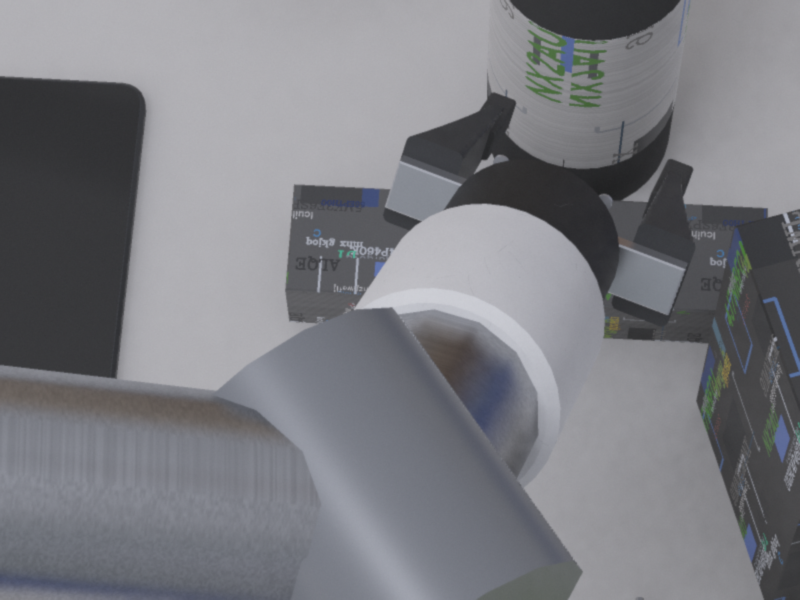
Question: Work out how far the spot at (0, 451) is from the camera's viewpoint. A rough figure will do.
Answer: 704 mm

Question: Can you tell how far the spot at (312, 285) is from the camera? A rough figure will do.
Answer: 1181 mm

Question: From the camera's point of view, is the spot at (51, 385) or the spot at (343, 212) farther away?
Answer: the spot at (343, 212)

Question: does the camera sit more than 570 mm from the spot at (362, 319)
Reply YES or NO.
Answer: YES

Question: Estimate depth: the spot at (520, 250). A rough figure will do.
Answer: 844 mm

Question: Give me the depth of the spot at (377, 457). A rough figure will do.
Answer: 730 mm

